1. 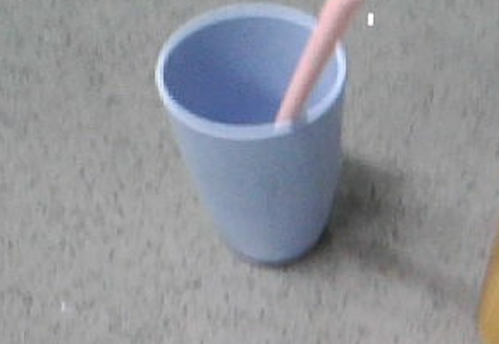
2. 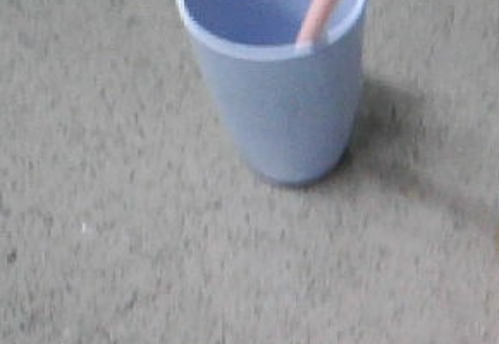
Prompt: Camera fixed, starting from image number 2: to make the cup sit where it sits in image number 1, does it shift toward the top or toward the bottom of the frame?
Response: toward the bottom

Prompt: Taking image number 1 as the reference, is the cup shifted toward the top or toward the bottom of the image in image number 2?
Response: toward the top

